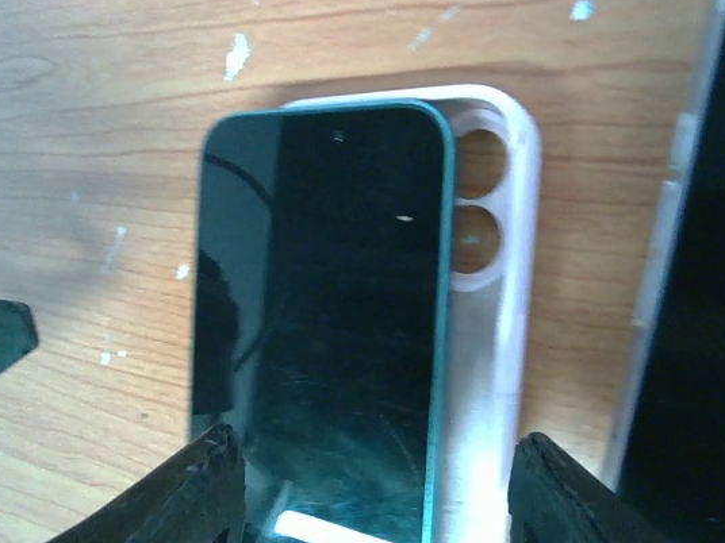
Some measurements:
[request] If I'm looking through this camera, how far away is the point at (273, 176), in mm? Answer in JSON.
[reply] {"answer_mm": 140}
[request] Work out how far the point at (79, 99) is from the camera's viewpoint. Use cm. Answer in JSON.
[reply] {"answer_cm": 20.5}
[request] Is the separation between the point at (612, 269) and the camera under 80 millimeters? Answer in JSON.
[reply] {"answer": false}
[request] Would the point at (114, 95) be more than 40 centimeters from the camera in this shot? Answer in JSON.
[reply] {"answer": false}
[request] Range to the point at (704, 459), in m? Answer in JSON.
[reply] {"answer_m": 0.096}
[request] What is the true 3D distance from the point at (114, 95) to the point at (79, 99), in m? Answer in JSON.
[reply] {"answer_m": 0.022}
